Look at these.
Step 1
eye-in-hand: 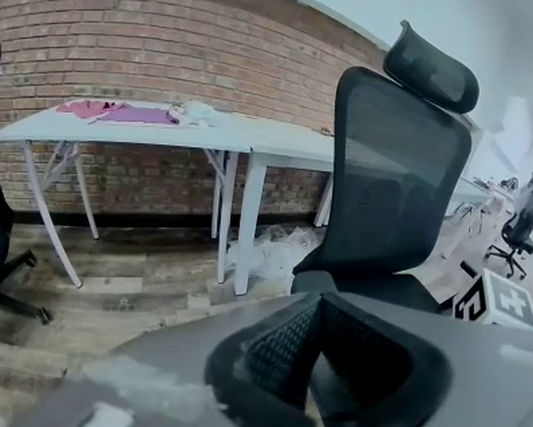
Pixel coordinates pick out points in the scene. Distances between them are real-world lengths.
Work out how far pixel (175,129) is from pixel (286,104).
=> 72.6cm.
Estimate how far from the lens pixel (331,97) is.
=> 109.1cm.
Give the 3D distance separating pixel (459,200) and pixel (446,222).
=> 197.6cm.
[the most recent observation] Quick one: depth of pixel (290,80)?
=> 98.7cm.
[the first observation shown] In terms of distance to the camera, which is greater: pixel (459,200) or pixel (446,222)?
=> Pixel (446,222).
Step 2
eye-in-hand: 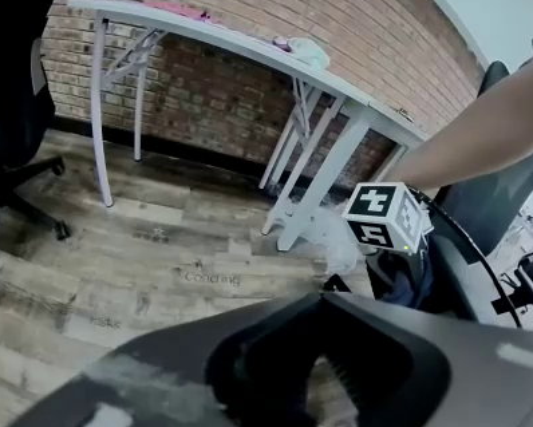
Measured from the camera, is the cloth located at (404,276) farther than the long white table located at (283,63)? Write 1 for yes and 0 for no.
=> 0
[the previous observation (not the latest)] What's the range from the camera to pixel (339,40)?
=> 88.2cm.
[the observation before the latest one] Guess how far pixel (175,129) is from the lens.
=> 56.8cm.
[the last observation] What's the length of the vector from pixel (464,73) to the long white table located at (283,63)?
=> 142.2cm.
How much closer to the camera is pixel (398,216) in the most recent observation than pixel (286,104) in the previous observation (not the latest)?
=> 87.1cm.
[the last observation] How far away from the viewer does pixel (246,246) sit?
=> 92.5cm.
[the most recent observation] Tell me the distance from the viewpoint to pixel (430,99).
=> 91.8cm.
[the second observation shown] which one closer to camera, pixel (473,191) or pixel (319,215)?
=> Pixel (473,191).
